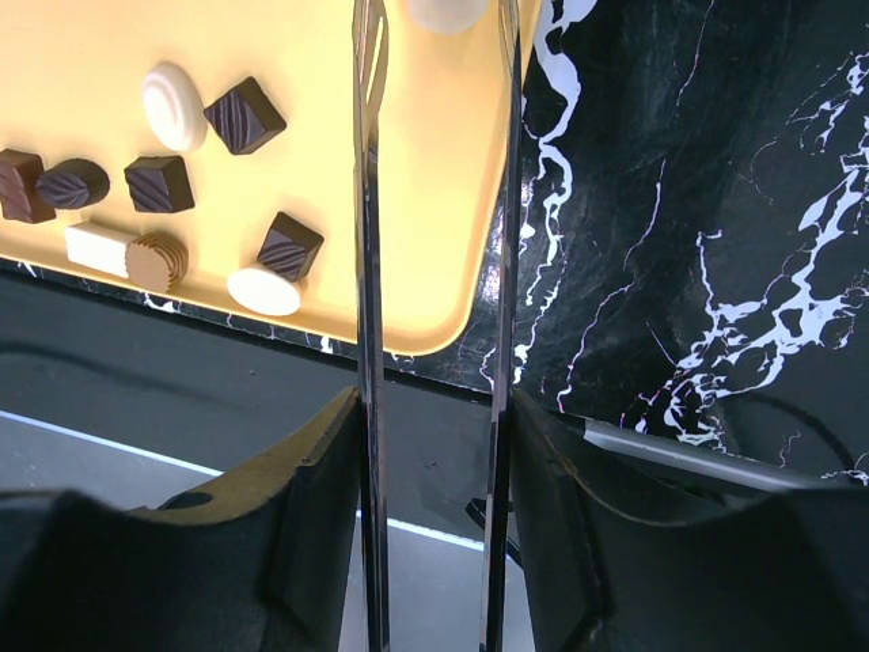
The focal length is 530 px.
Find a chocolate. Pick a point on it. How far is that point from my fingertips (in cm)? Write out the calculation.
Where the fingertips would meet: at (433, 401), depth: about 14.9 cm
Chocolate: at (246, 121), depth: about 24.0 cm
Ahead = object depth - fingertip depth = 24.0 - 14.9 = 9.1 cm
Right of the fingertips: about -8.6 cm
Down from the fingertips: about -11.5 cm
Straight-line distance = sqrt(ahead^2 + right^2 + down^2) = sqrt(9.1^2 + (-8.6)^2 + (-11.5)^2) = 17.0 cm
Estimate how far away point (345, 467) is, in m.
0.12
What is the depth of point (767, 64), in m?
0.21
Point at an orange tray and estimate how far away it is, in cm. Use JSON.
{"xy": [76, 57], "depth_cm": 25.1}
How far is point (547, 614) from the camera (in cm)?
9.4
